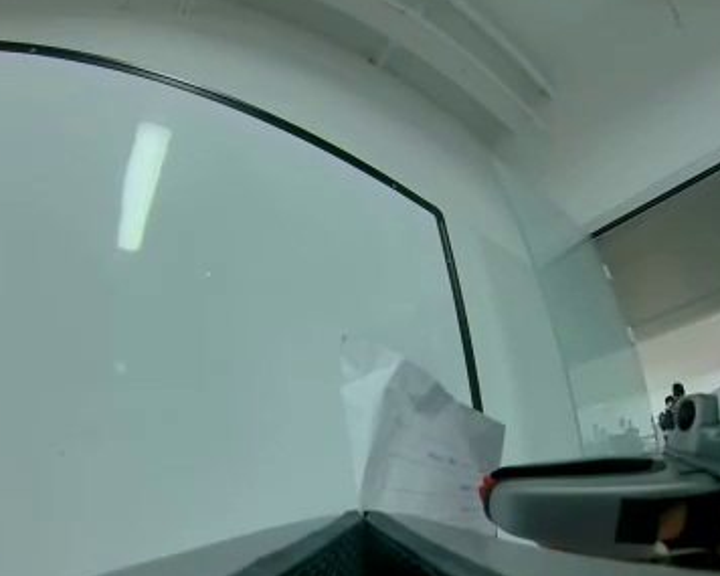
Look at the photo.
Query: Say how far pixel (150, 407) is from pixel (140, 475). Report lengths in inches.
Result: 1.6 inches
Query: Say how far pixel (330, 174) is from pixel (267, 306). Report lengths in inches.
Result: 7.7 inches
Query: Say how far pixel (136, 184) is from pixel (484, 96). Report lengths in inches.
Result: 86.5 inches
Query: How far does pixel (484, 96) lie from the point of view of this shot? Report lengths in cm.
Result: I'd estimate 180.7 centimetres.
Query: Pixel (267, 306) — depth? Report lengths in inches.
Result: Depth: 8.9 inches.
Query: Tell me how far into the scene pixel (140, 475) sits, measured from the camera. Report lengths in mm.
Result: Close to 123 millimetres.
